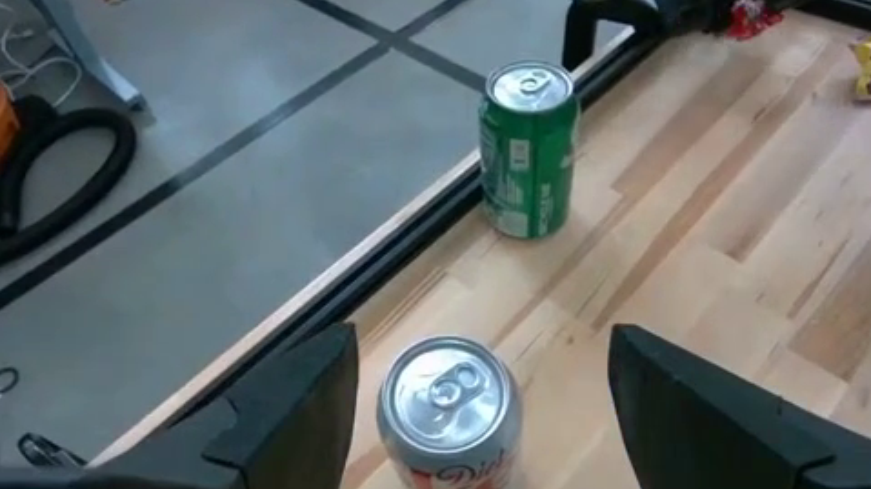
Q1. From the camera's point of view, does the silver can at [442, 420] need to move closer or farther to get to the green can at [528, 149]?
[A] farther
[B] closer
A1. A

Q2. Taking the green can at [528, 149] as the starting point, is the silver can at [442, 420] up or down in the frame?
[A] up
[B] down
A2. B

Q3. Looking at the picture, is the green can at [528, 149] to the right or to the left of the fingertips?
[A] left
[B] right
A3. B

